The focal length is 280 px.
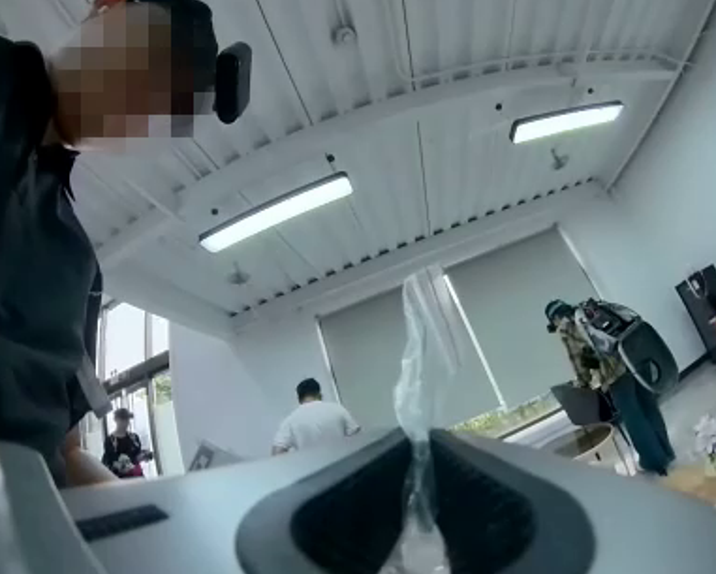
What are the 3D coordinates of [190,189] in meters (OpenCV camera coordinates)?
(-1.277, -0.719, 2.036)

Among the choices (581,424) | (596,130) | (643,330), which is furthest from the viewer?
(596,130)

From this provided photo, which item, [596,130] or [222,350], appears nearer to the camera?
[596,130]

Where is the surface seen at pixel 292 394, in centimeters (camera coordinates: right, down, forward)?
(-85.8, 133.0, 351.7)

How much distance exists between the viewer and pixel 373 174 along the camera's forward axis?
241.8 centimetres

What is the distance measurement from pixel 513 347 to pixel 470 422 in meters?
1.046

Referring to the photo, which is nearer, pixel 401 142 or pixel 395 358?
pixel 401 142

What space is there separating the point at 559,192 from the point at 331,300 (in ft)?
11.443

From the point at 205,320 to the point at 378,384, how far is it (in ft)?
7.395

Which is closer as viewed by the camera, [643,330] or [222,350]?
[643,330]

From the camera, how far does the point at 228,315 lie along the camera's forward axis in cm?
390.8

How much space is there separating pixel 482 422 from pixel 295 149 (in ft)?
10.682

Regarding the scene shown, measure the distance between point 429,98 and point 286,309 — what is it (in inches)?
116.54

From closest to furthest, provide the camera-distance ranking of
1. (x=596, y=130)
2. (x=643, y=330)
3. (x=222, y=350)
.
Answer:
(x=643, y=330)
(x=596, y=130)
(x=222, y=350)

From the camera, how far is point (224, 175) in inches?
77.58

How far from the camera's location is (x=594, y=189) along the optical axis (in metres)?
3.069

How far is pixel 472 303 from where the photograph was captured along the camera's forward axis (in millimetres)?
3335

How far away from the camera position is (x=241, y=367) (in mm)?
3813

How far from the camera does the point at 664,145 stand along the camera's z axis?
1862 mm

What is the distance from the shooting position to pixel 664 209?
85.02 inches

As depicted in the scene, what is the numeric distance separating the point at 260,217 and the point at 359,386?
2.288m

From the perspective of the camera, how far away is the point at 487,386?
296.0 centimetres

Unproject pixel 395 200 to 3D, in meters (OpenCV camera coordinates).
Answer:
(0.355, -0.871, 2.780)
